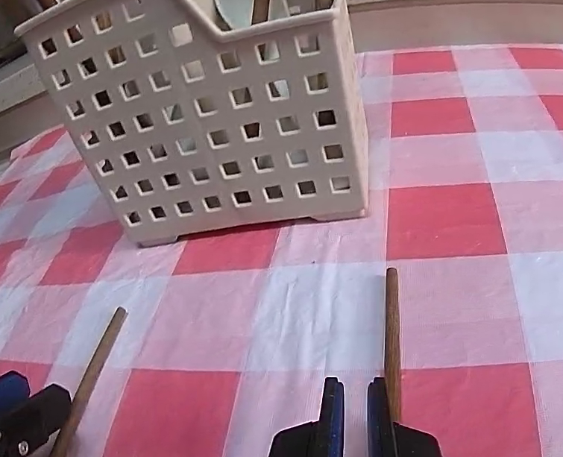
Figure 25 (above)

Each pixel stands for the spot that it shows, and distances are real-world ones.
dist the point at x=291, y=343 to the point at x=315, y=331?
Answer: 1.1 cm
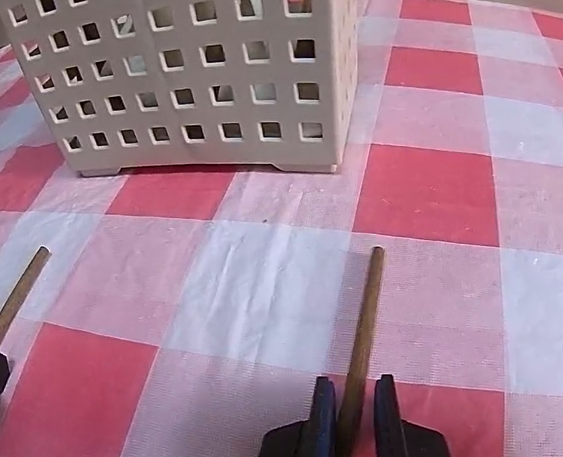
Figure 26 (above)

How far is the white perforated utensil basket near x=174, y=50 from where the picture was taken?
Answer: 16.4 cm
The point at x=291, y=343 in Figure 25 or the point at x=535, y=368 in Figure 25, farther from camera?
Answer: the point at x=291, y=343 in Figure 25
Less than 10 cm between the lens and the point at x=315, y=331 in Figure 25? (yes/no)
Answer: no
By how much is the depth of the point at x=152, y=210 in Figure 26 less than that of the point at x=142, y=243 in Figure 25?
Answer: 7.0 cm
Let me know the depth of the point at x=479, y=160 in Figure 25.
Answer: 25.1 cm
